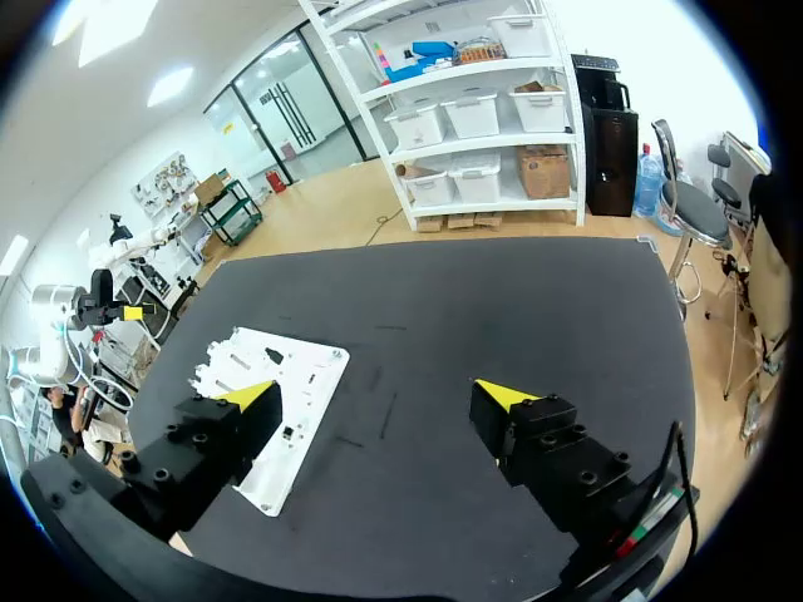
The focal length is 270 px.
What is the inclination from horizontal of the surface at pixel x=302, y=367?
0 deg.
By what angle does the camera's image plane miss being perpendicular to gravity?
45 deg.
